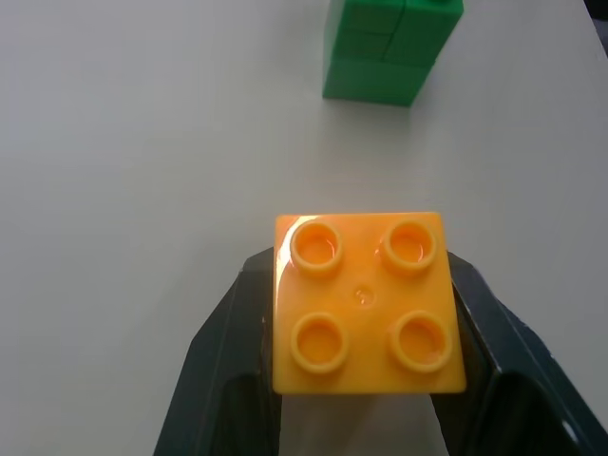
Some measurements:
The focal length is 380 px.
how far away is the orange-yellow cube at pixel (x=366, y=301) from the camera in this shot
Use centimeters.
6.9
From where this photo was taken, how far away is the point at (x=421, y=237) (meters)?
0.073
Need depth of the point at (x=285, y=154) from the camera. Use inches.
4.7
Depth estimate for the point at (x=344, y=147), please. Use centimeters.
12.1
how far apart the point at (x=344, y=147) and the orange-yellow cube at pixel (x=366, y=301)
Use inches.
2.6
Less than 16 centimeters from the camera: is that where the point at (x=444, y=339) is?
yes
